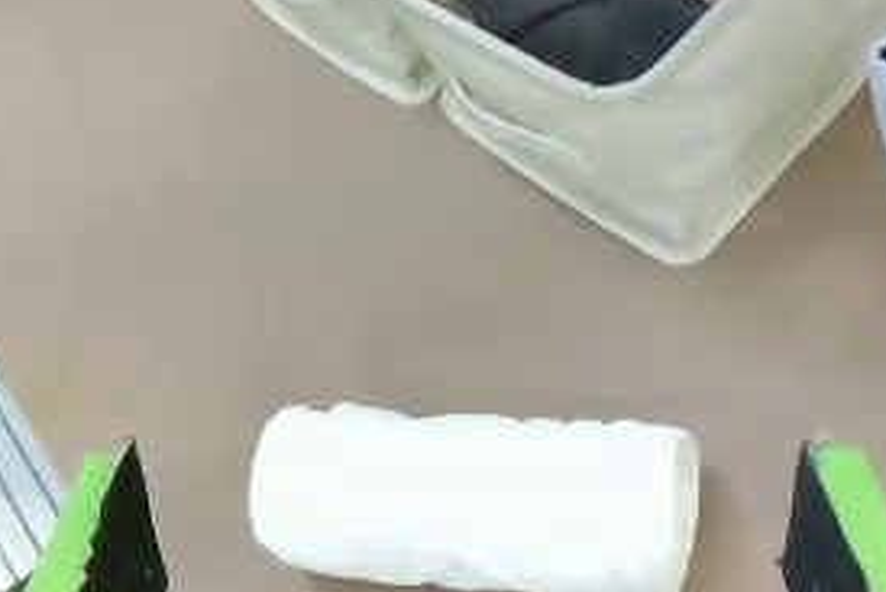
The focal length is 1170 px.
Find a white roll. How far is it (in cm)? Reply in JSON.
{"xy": [570, 515], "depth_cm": 47.5}
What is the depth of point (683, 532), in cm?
46.6
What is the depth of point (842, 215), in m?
0.598
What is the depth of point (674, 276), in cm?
61.6
